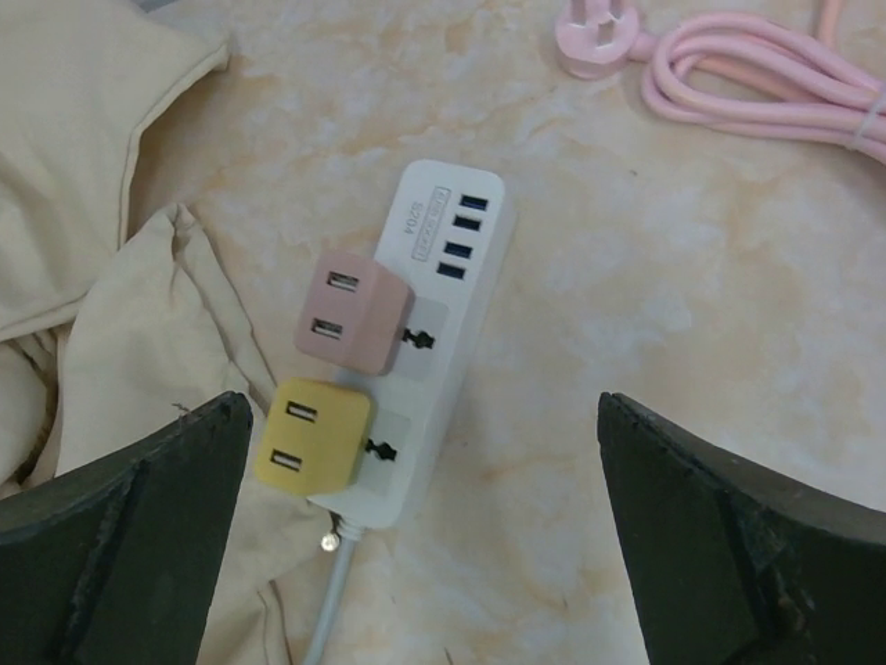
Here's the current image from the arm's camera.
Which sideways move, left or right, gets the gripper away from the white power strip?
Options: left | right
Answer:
left
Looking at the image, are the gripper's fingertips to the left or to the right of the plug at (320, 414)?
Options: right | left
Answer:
right
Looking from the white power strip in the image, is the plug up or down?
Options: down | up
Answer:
down
